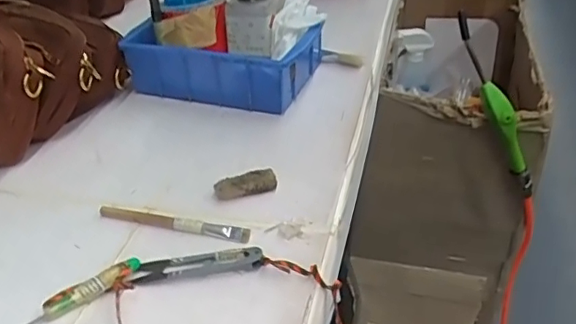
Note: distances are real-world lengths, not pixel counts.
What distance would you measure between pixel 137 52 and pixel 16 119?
0.497ft

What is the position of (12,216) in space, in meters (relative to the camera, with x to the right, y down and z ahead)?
(-0.241, 0.047, 0.492)

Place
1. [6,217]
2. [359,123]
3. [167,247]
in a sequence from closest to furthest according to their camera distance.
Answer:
1. [167,247]
2. [6,217]
3. [359,123]

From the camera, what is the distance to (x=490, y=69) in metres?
1.161

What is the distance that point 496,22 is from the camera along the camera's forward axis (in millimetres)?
1056

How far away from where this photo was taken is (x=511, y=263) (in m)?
0.862

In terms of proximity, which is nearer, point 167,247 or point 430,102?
point 167,247

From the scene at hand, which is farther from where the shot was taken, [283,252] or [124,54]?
[124,54]

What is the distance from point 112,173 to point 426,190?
457mm

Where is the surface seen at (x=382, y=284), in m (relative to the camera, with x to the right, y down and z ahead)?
(0.156, 0.201, 0.927)

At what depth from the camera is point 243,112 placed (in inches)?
23.64

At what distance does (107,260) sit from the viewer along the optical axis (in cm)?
43.1

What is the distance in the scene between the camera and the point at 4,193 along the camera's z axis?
1.689 feet

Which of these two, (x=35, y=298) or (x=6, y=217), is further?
(x=6, y=217)

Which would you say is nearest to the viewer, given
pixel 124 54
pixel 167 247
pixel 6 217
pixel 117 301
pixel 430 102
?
pixel 117 301

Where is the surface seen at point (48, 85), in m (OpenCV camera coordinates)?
(-0.227, -0.073, 0.536)

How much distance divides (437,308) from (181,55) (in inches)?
23.44

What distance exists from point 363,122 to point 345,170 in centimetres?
8.8

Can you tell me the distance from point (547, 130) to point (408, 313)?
1.262 feet

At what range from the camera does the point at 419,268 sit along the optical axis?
91.1cm

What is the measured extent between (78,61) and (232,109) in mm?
161

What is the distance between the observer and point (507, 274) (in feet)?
2.873

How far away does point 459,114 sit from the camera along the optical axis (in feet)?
2.337
